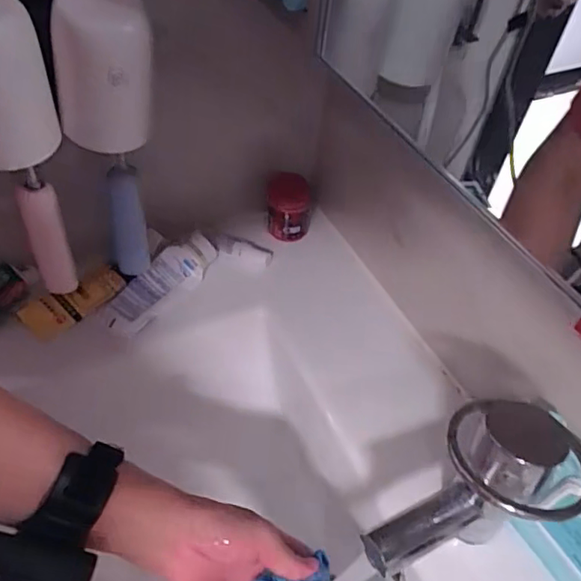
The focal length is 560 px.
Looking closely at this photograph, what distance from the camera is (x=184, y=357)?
566 mm

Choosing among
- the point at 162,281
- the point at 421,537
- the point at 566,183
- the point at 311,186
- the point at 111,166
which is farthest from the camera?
the point at 311,186

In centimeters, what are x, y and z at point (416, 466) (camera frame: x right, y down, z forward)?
(11.2, 15.7, 49.4)

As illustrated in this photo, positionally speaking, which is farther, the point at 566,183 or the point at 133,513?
the point at 566,183

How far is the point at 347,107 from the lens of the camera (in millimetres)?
569

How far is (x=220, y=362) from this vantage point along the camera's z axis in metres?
0.57

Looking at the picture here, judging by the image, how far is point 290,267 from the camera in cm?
64.1

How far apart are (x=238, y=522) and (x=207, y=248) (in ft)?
1.03

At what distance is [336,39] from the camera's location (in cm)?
46.3

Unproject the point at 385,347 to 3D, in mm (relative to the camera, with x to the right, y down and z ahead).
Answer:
(99, 59, 579)

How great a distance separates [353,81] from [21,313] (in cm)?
40.2

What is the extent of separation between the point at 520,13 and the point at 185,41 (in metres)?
0.38

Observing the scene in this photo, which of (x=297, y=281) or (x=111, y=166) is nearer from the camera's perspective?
(x=111, y=166)

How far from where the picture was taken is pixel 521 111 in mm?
785

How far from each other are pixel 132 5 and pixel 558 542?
476 mm

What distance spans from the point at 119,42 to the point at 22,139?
88 mm

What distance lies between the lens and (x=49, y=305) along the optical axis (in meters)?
0.57

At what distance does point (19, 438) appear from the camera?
0.36 meters

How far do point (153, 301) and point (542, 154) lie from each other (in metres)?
0.42

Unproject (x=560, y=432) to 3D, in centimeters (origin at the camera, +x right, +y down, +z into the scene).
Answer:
(15.3, 8.1, 31.6)

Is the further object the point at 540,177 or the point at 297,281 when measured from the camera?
the point at 297,281

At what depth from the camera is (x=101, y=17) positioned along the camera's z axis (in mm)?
333

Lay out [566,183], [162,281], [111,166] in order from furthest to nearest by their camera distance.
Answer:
[162,281], [566,183], [111,166]
